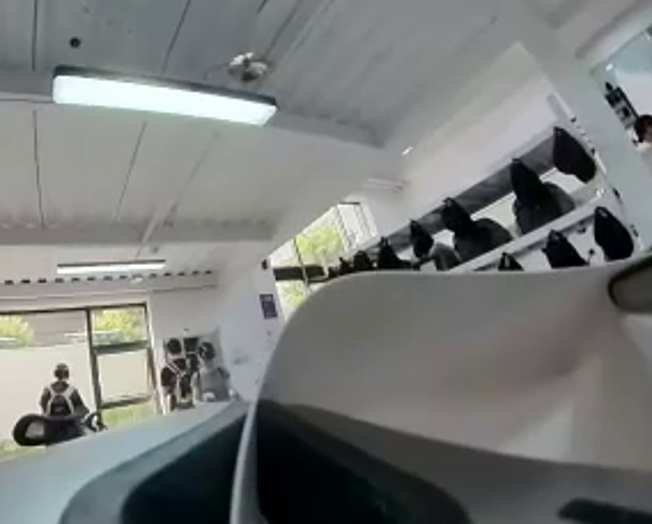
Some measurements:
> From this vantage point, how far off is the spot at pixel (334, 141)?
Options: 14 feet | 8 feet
8 feet
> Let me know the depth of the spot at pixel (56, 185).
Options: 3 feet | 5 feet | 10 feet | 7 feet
7 feet
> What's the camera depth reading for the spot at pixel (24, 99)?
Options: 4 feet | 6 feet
4 feet
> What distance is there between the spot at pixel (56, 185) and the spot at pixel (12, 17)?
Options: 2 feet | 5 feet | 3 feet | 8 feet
5 feet
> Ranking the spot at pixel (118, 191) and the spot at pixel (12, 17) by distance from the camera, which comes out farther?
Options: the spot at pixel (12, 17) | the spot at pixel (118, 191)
the spot at pixel (118, 191)
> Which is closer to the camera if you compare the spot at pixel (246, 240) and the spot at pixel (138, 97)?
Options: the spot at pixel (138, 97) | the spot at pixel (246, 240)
the spot at pixel (138, 97)
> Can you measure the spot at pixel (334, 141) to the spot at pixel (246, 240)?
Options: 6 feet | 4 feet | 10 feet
6 feet
